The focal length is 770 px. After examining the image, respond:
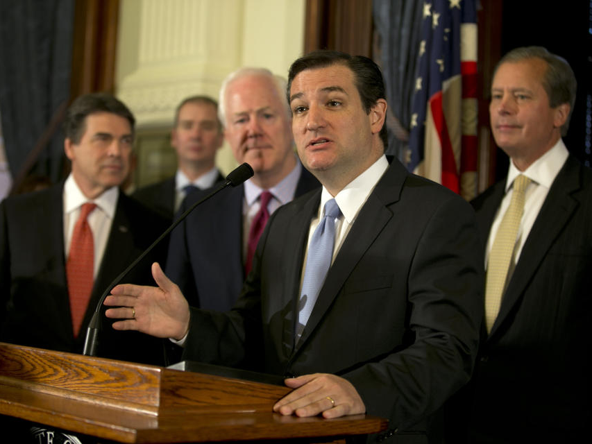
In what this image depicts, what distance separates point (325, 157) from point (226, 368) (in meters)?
0.78

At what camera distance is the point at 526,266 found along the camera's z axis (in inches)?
103

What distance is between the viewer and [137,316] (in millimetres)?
1889

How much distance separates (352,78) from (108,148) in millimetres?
1580

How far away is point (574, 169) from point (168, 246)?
167 centimetres

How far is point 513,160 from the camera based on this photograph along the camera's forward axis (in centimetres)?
295

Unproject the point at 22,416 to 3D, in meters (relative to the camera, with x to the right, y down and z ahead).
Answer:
(-0.51, 0.36, 1.43)

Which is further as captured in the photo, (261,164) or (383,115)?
(261,164)

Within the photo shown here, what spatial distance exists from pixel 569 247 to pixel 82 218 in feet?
6.48

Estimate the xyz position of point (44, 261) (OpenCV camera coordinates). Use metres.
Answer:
(-1.04, 0.17, 3.18)

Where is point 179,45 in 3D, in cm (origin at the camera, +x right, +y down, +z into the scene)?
(-77, -116, 504)

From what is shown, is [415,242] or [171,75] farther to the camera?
[171,75]

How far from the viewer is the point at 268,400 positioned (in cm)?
152

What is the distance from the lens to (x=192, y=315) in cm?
203

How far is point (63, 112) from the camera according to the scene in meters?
5.47

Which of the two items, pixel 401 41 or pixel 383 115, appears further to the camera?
pixel 401 41

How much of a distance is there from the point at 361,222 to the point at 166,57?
11.2 ft

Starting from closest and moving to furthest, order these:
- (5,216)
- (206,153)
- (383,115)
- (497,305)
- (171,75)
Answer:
(383,115) → (497,305) → (5,216) → (206,153) → (171,75)

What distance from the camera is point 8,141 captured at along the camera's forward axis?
5.62 m

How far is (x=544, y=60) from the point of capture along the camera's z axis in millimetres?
2988

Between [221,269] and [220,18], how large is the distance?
7.91 feet

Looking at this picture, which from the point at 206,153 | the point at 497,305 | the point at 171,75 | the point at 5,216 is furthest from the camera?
the point at 171,75

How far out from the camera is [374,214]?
6.67 ft
